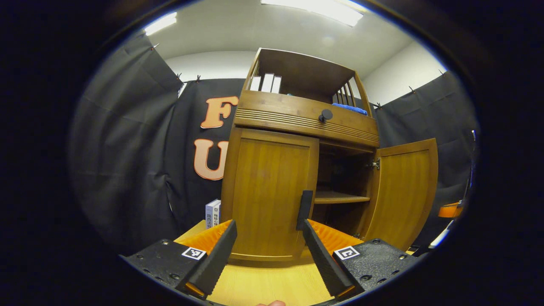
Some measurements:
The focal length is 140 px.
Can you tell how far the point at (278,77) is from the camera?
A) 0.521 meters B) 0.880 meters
A
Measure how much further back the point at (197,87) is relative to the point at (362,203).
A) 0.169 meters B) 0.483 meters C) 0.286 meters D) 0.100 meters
B
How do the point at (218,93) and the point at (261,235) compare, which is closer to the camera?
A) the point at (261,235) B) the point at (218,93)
A
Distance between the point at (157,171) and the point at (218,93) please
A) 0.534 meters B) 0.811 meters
B
